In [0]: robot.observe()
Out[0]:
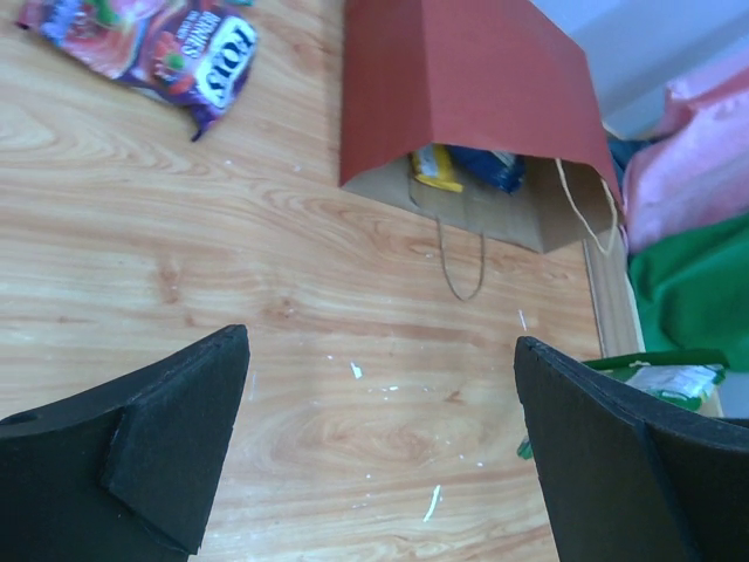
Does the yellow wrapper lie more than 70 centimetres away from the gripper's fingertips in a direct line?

No

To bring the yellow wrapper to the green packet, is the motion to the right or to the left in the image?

Right

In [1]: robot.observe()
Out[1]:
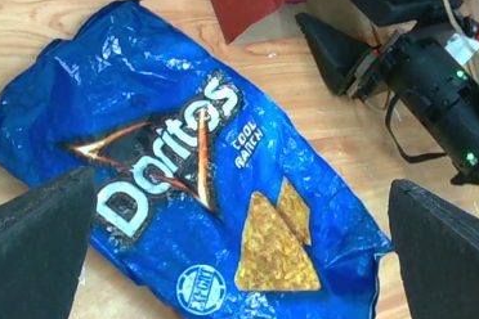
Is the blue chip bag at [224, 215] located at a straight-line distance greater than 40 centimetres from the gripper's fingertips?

No

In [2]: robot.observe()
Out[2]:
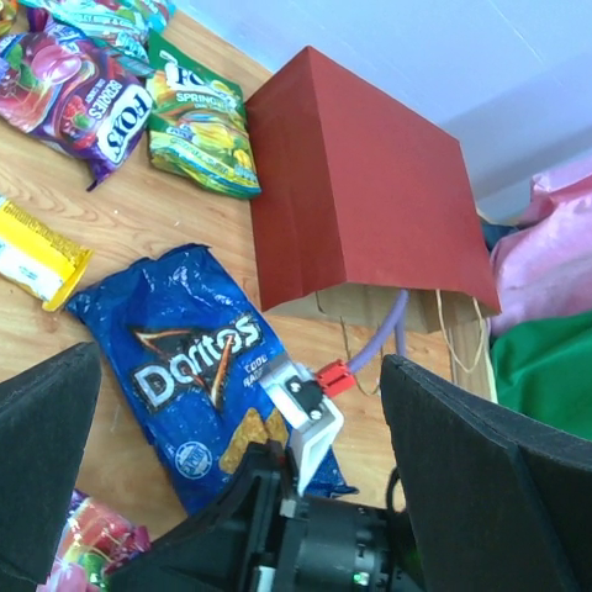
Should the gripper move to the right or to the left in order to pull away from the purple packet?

Right

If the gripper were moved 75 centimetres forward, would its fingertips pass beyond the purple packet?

Yes

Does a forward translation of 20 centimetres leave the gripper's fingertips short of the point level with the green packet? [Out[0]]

No

